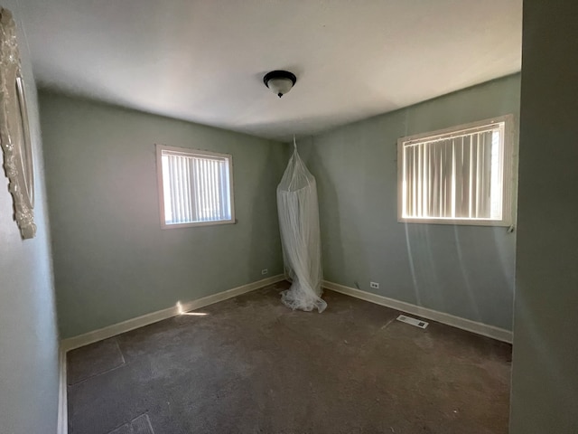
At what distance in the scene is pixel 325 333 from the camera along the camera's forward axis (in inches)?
90.6

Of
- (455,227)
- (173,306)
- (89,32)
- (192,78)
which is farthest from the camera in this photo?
(173,306)

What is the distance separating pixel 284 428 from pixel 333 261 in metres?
2.25

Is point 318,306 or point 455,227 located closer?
point 455,227

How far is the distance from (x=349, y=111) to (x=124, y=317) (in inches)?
133

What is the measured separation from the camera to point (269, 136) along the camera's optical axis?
3.51 meters

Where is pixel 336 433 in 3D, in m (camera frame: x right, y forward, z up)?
(0.27, 1.30, -1.24)

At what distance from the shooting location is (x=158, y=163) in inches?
103

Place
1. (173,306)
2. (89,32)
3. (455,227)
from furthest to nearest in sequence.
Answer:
(173,306)
(455,227)
(89,32)

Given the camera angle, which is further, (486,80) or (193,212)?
(193,212)

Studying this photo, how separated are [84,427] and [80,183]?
6.35 feet

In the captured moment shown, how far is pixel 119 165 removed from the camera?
2.37 m

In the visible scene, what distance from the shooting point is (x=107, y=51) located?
1.51m

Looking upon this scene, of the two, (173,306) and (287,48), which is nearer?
(287,48)

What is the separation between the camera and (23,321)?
0.79 m

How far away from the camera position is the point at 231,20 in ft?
4.25

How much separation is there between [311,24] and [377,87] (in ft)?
3.30

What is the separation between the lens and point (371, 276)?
299 cm

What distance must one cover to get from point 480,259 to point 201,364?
2717 mm

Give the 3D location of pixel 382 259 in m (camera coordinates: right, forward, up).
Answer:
(1.18, 2.88, -0.54)

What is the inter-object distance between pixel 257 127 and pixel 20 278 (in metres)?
2.74

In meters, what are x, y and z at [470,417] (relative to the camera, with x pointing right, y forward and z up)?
(1.10, 1.38, -1.22)

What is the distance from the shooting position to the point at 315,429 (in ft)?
4.37
